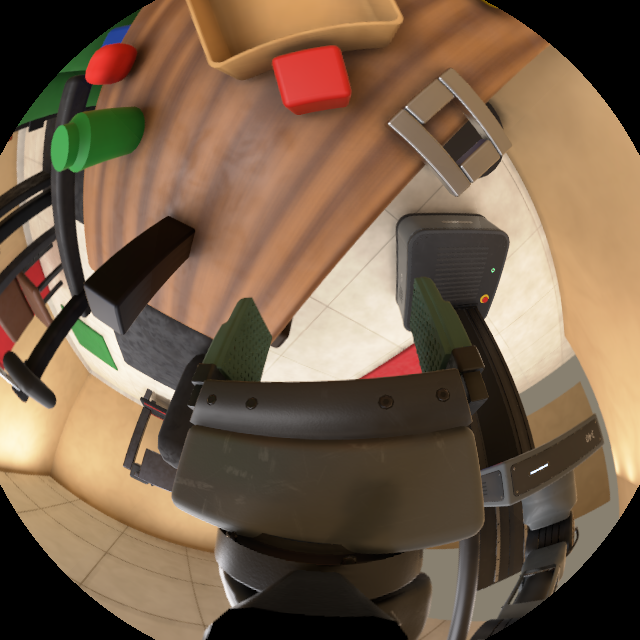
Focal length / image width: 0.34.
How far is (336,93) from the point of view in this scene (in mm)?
81

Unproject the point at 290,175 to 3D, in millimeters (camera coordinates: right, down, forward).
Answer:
(-26, -127, 160)

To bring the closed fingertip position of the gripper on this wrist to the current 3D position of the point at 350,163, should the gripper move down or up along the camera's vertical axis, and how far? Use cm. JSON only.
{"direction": "up", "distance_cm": 12.7}

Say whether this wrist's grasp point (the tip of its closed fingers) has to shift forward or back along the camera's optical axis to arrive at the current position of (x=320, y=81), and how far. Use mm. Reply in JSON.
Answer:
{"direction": "back", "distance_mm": 56}

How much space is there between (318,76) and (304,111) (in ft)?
0.126

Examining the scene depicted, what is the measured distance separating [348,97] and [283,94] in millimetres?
42

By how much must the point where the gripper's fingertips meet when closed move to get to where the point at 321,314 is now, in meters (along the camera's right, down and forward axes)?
(0.000, -0.027, 1.133)

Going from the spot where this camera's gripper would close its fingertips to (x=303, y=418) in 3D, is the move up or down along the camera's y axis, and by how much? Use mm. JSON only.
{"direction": "down", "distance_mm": 35}

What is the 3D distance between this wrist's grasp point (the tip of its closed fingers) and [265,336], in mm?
49

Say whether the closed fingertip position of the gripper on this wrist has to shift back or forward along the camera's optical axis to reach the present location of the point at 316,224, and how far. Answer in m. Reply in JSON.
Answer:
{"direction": "forward", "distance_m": 0.062}

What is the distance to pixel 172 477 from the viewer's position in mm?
2146

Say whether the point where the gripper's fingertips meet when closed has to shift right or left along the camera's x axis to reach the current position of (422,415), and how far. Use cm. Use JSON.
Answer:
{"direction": "right", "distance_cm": 2.0}

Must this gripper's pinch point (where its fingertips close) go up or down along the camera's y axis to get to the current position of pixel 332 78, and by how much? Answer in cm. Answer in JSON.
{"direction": "up", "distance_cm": 14.2}

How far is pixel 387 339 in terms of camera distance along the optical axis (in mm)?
1380

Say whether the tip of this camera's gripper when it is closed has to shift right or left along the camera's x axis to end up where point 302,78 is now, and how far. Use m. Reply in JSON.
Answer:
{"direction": "left", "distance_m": 0.020}

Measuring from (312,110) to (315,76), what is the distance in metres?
0.038

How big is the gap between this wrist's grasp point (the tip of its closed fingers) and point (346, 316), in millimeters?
1140

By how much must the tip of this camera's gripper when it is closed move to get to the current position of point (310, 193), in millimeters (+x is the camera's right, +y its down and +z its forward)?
(-17, -108, 41)

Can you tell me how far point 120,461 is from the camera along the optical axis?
2455mm

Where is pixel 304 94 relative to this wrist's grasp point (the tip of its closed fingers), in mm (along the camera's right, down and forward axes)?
(-18, -135, -49)
